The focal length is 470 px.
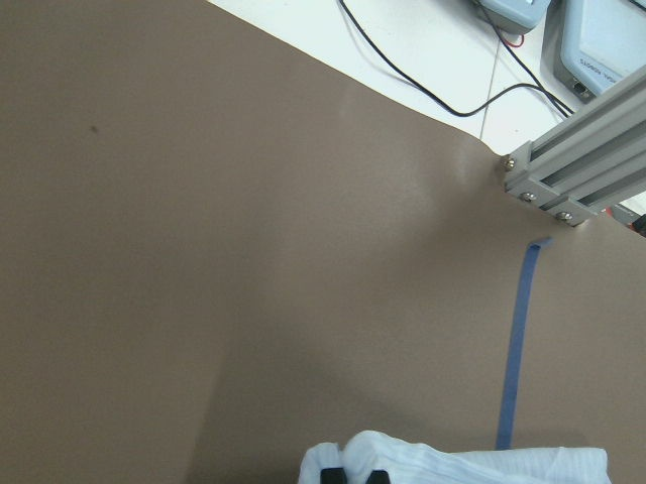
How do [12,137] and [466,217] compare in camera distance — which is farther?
[466,217]

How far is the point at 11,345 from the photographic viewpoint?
0.662ft

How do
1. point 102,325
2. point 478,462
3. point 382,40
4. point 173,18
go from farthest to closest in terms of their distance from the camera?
1. point 382,40
2. point 173,18
3. point 478,462
4. point 102,325

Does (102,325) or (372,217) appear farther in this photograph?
(372,217)

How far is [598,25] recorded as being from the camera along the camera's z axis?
0.593 m

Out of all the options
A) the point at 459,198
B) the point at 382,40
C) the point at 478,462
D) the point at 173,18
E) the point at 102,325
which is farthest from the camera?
the point at 382,40

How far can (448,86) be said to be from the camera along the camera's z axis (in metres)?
0.503

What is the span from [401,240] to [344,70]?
0.242 meters

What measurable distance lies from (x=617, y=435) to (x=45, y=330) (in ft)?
1.104

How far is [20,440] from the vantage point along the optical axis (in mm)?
192

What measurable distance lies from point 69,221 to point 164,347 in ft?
0.251

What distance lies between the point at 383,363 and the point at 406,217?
94 millimetres

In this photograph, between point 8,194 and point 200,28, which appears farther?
point 200,28

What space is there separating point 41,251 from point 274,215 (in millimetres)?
116

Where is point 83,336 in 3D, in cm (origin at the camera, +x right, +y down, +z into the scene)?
(-10.9, 4.2, 21.3)

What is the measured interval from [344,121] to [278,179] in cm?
6.6

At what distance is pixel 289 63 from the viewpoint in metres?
0.305

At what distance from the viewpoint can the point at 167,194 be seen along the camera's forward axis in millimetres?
249

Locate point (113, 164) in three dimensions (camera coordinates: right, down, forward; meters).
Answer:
(-0.109, -0.042, 0.243)

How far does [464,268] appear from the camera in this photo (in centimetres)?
30.1

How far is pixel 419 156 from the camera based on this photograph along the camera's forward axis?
318mm

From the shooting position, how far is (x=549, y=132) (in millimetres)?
300

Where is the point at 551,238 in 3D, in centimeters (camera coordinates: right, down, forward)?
(16.3, -0.5, 33.6)
